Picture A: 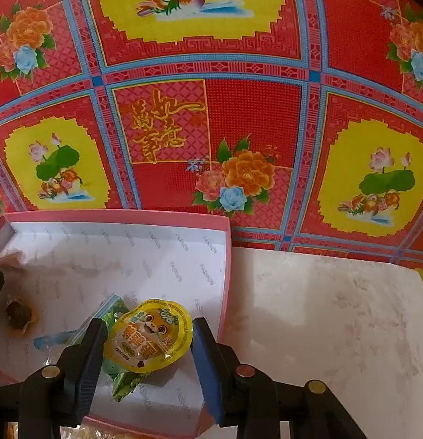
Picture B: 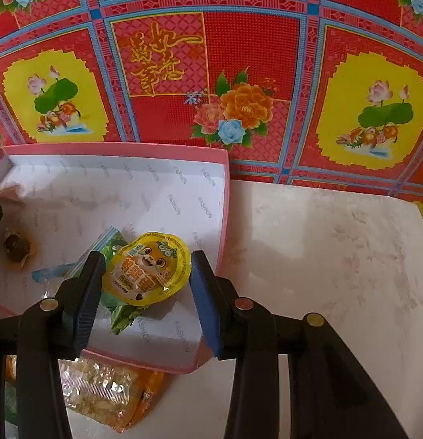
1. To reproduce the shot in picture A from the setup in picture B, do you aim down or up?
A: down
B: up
B
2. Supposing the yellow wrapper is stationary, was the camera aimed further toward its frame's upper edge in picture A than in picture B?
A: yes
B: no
A
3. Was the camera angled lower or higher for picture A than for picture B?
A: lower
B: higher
B
